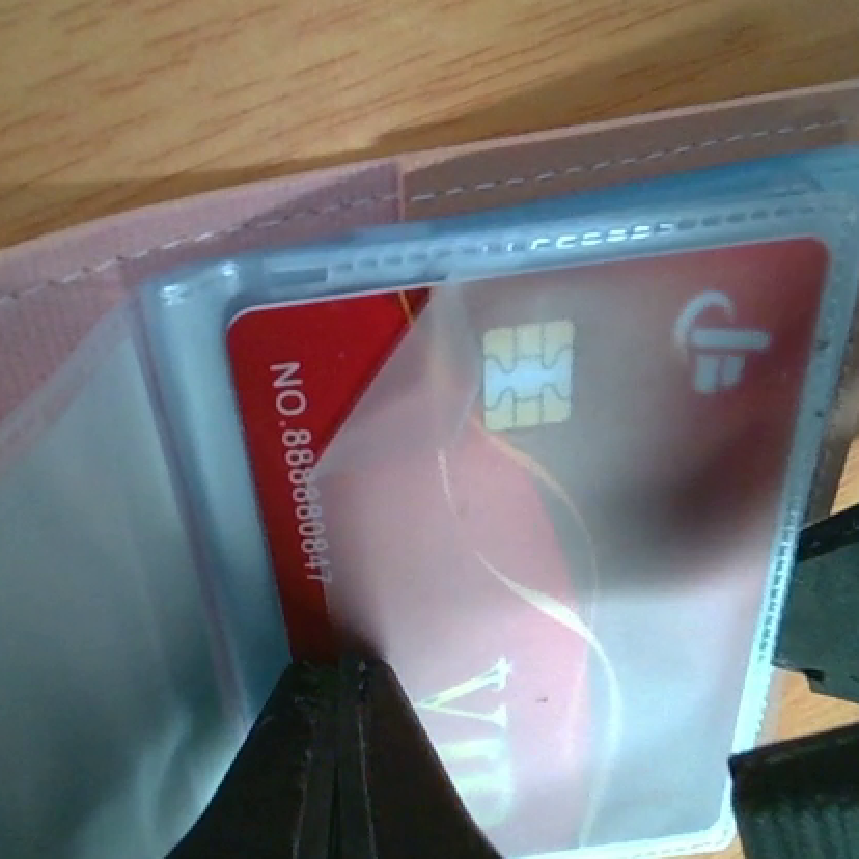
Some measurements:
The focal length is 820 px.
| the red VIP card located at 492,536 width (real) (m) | 0.055 |
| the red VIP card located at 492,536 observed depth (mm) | 85 |
